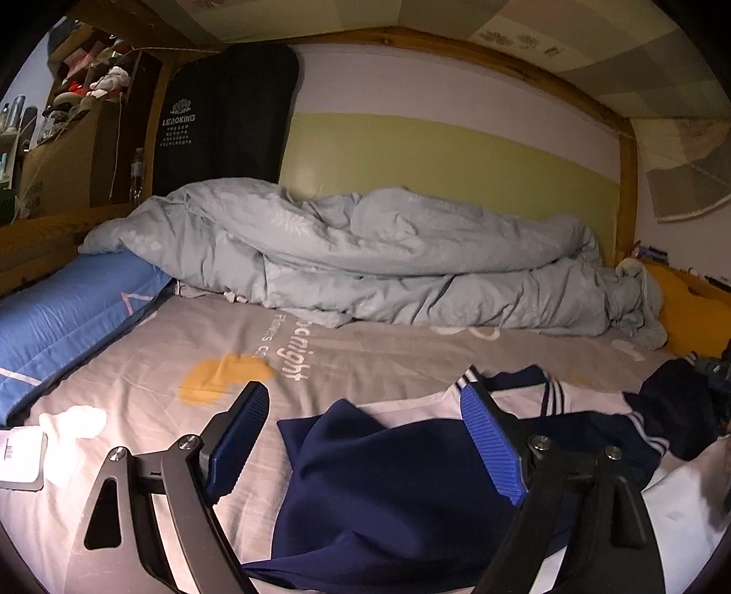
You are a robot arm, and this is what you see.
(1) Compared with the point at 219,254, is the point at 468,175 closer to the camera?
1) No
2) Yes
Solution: 1
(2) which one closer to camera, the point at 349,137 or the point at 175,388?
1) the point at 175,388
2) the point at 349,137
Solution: 1
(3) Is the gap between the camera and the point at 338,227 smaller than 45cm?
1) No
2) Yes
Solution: 1
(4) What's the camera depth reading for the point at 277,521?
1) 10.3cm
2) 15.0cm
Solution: 2
